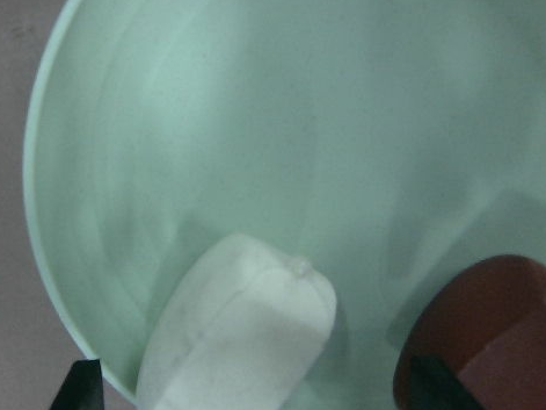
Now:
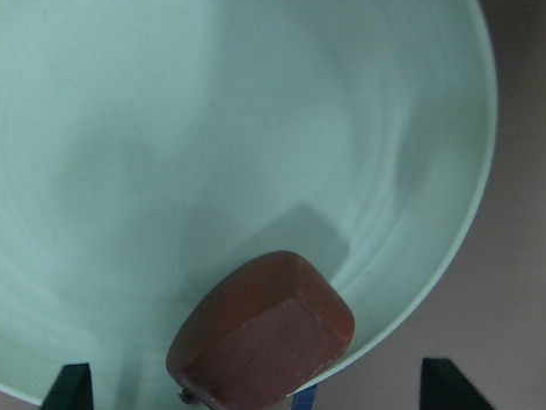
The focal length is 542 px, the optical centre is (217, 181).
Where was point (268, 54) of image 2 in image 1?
[441, 40]
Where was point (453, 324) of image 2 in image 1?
out of view
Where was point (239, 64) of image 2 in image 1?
[411, 60]
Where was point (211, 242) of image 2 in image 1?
[412, 260]
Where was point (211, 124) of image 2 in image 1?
[391, 133]
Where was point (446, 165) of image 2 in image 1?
out of view
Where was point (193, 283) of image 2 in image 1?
[399, 309]
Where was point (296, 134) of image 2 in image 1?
[488, 120]
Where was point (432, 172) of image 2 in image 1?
out of view
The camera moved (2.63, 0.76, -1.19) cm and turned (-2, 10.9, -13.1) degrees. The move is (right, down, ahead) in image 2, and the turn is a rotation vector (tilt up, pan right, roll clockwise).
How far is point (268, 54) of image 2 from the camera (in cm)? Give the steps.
In image 1: (441, 40)
Lens distortion: small
With the camera's turn undone = (441, 40) rotated by (2, -10.9, 13.1) degrees = (356, 69)
Shift in x = 356 - 268 = 88 px
Pixels from centre = 356 - 217 = 139 px
Depth = (focal length × move right - pixels from centre × move ahead) / shift = (542 × 2.63 - 139 × (-1.19)) / 88 = (1425.46 - (-165.41)) / 88 = 1590.87 / 88 = 18.1 cm
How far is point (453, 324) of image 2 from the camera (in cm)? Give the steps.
In image 1: out of view, so can't triangulate
Depth by eye ≈ 25.5 cm
